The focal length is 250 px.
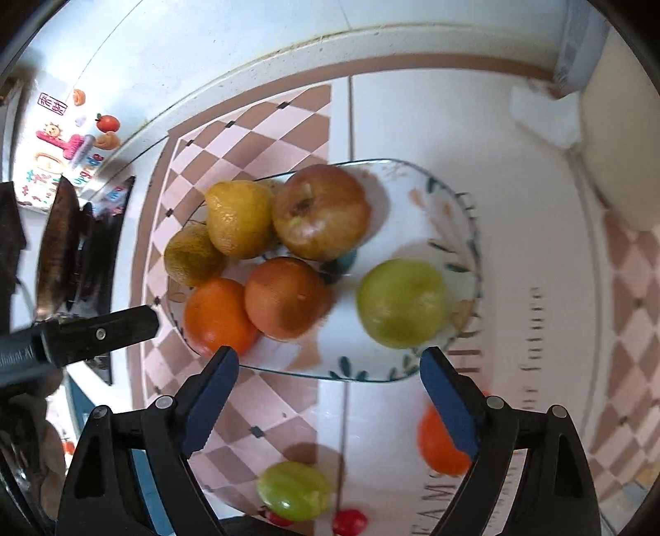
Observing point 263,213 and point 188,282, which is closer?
point 263,213

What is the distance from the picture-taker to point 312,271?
16.3 centimetres

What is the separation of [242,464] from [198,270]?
203 millimetres

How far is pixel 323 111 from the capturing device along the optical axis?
231mm

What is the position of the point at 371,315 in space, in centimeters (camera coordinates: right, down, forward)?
(2.3, 1.8, 13.0)

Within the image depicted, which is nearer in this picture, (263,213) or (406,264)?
(406,264)

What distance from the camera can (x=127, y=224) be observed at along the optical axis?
1.103 feet

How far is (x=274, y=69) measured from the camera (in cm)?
24.2

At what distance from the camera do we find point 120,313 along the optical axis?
0.322 ft

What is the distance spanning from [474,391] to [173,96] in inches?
19.12

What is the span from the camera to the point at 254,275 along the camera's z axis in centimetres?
15.7

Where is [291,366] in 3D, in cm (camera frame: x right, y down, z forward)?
(-2.6, 6.2, 17.4)

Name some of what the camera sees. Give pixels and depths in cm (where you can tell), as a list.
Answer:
- green apple (402,303): 12.1 cm
- dark pan (62,248)
- orange (439,445): 11.8 cm
- patterned white plate (446,198): 15.4 cm
- brownish apple (322,212): 14.2 cm

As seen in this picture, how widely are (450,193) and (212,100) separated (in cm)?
36.2

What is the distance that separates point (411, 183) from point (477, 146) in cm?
8.6

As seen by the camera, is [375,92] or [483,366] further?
[375,92]

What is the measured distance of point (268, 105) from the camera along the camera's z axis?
0.260 meters

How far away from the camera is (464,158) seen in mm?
178
